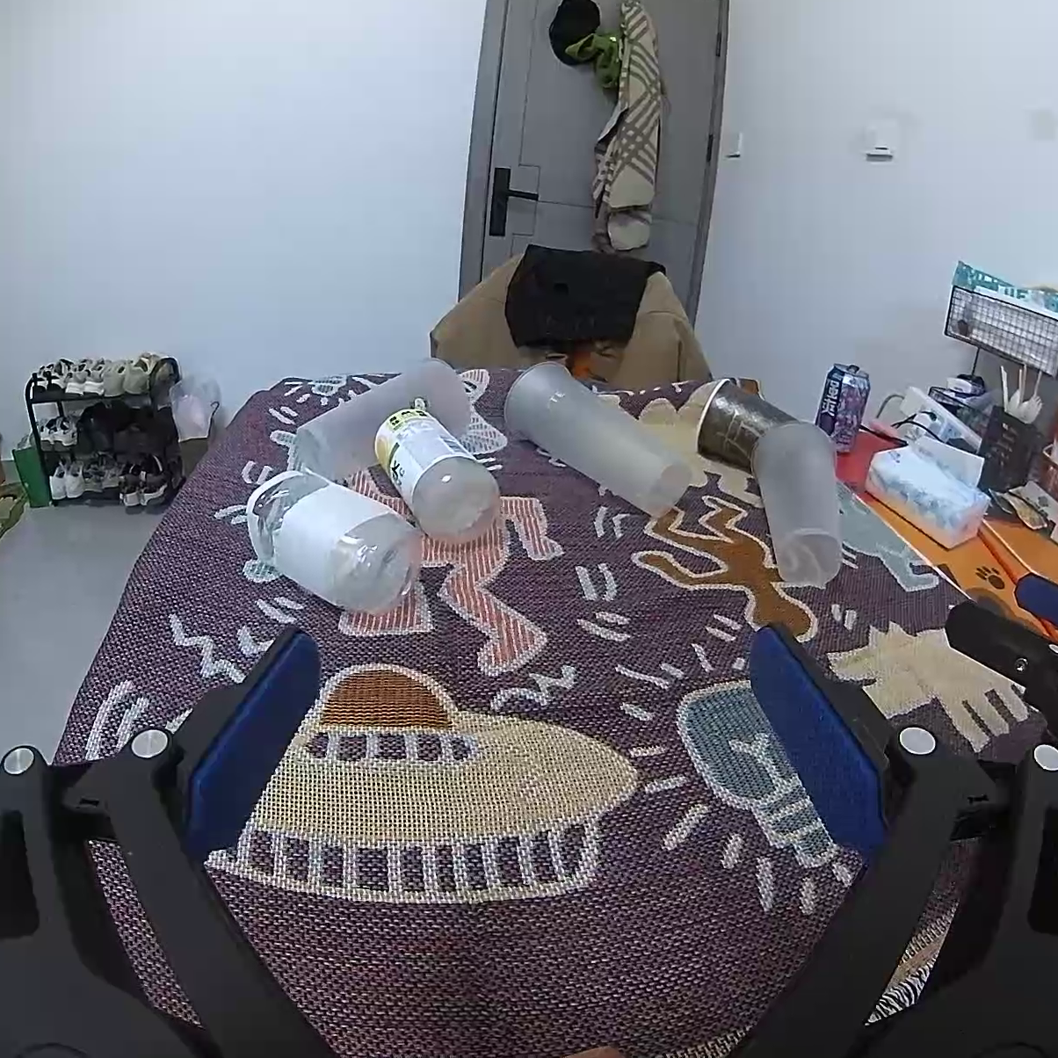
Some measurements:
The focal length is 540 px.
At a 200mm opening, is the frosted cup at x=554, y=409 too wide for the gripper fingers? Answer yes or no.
no
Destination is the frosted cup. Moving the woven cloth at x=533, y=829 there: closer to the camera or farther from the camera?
farther
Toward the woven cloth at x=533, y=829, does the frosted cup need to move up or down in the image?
down
